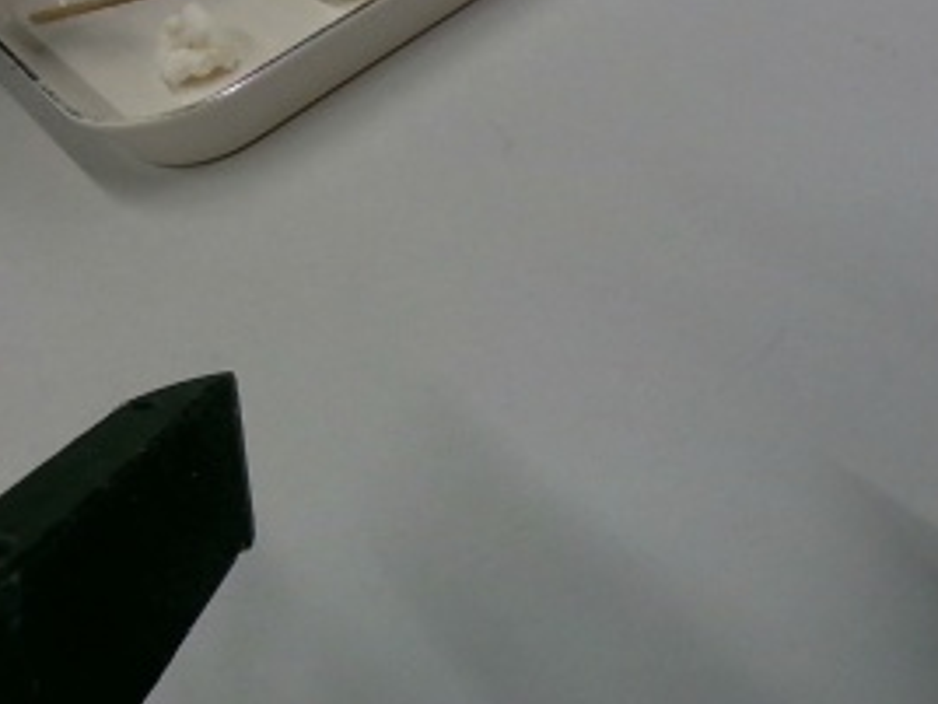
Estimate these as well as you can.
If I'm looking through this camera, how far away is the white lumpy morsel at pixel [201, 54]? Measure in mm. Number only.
196
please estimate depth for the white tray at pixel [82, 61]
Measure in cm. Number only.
21.9
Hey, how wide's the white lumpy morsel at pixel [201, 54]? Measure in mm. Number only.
18
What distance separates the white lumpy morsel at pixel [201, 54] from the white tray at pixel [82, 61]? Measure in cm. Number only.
5.1
